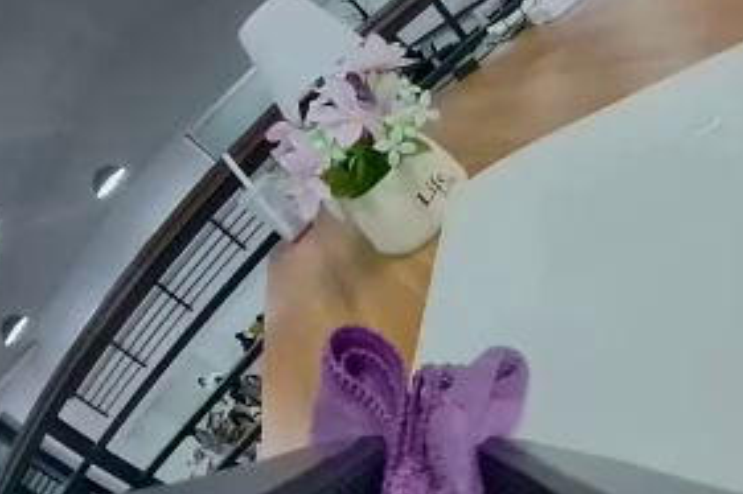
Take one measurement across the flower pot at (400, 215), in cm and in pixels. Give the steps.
Actual size ≈ 12.2 cm
Opposite edges: (365, 234), (461, 168)
Apparent size = √((461 − 365)² + (234 − 168)²) = 116 px
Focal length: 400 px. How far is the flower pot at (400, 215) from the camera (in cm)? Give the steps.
Distance from the camera = focal length × actual size ÷ apparent size = 400 × 12.2 ÷ 116 = 42.1 cm
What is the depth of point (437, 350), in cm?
18.5
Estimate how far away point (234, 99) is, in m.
5.330
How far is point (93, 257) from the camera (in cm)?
487.2
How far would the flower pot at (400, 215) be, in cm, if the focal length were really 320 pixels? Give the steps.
Distance from the camera = focal length × actual size ÷ apparent size = 320 × 12.2 ÷ 116 = 33.7 cm
